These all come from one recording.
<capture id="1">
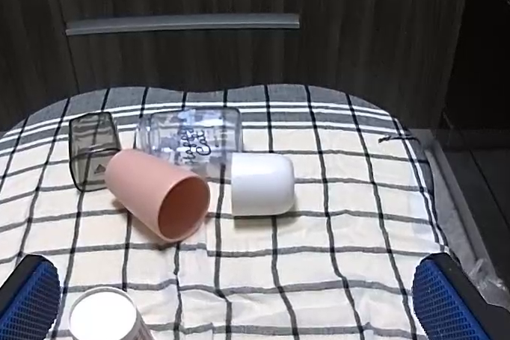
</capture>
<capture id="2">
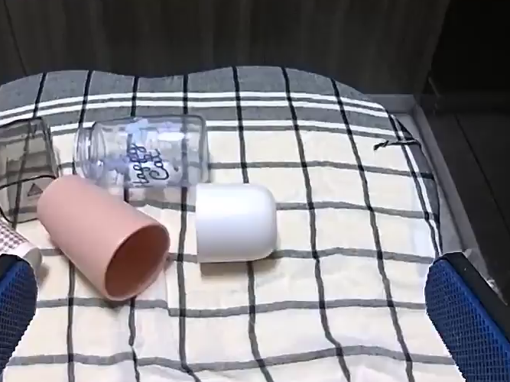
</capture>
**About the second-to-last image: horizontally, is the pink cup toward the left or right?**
Left

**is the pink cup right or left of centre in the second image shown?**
Left

